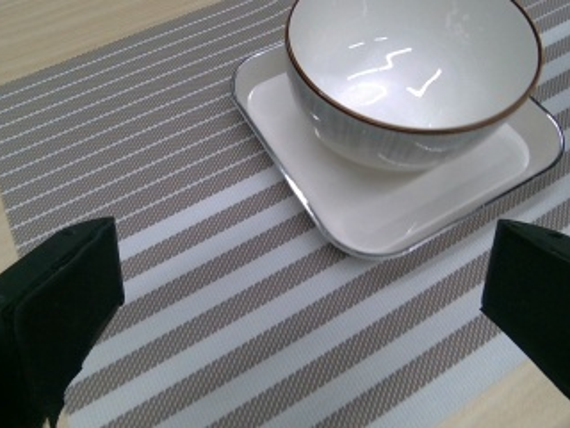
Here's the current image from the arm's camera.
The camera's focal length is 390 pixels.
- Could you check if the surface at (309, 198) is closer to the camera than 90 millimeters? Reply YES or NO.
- NO
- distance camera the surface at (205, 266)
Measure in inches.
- 7.8 inches
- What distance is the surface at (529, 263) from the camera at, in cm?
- 8.1 centimeters
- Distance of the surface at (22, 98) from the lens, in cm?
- 24.8 centimeters
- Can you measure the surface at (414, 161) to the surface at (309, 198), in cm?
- 6.1 centimeters
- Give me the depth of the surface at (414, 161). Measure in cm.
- 17.7 centimeters
